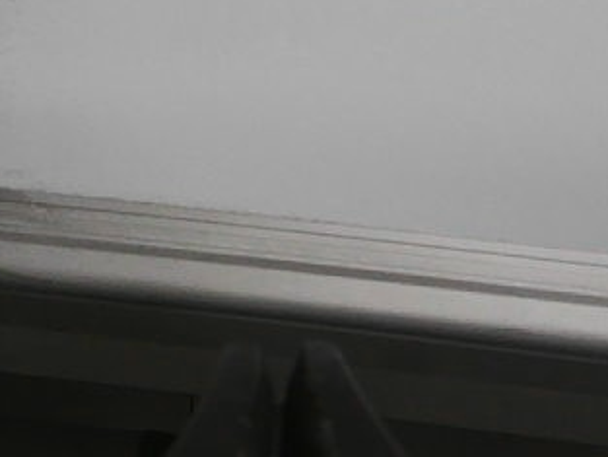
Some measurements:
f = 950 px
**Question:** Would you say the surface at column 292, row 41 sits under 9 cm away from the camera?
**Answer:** no

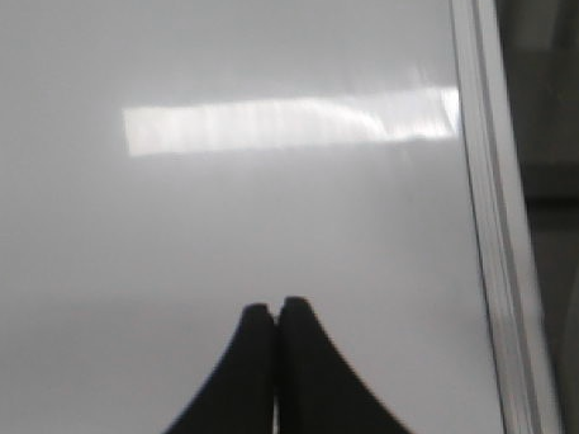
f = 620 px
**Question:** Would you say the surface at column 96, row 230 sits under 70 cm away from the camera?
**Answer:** yes

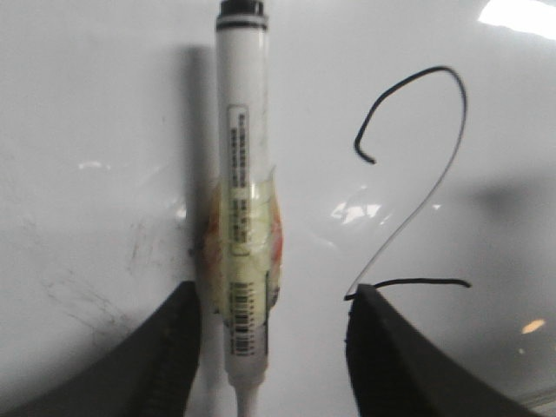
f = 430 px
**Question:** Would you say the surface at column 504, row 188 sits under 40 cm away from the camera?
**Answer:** yes

